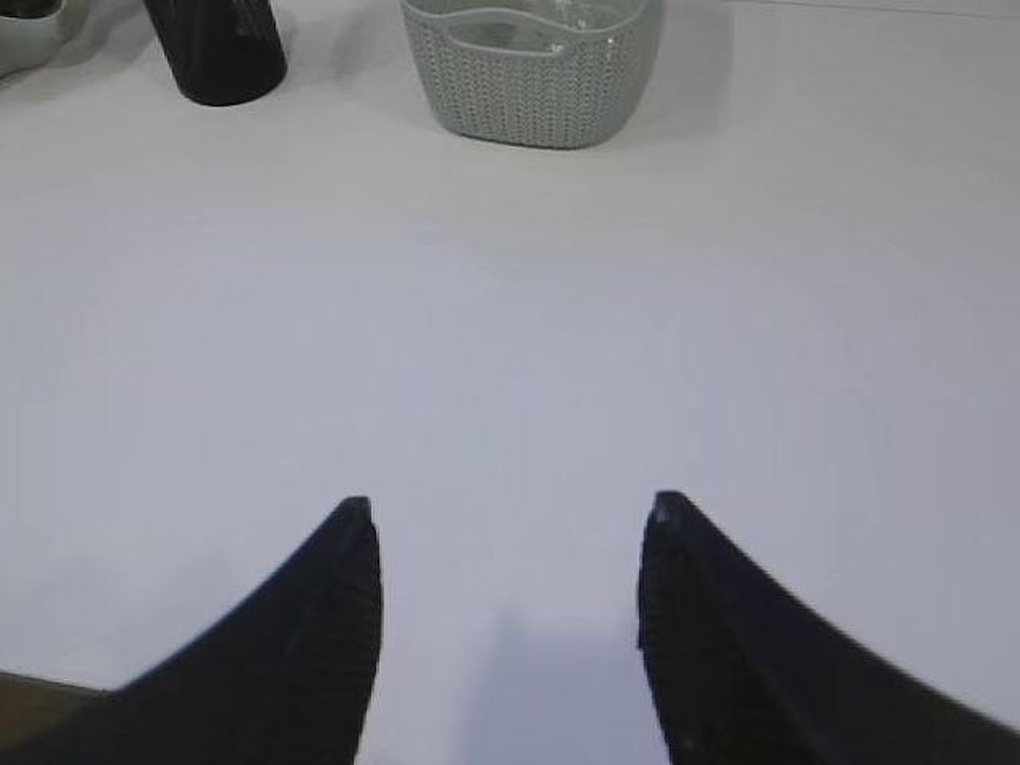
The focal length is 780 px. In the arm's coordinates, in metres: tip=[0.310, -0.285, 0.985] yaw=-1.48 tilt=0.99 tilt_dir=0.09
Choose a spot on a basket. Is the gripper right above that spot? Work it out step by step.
Basket: at (533, 72)
Going straight down, the gripper lands at: (499, 721)
Error right in the picture ≈ 0.023 m
Error up in the picture ≈ 0.346 m
Picture right, in the arm's axes = (cos(yaw), sin(yaw)) = (cos(-1.48), sin(-1.48)) = (0.091, -0.996)
Picture up, in the arm's axes = (-sin(yaw), cos(yaw)) = (0.996, 0.091)
Move = error right · picture right + error up · picture up = 0.023 · (0.091, -0.996) + 0.346 · (0.996, 0.091) = (0.347, 0.009) m
Target = tip + move = (0.310, -0.285) + (0.347, 0.009) = (0.657, -0.276) m
Length of the move = √(0.347² + 0.009²) = 0.347 m
Lined up (within 0.02 m)? 0.347 ≥ 0.02, so no
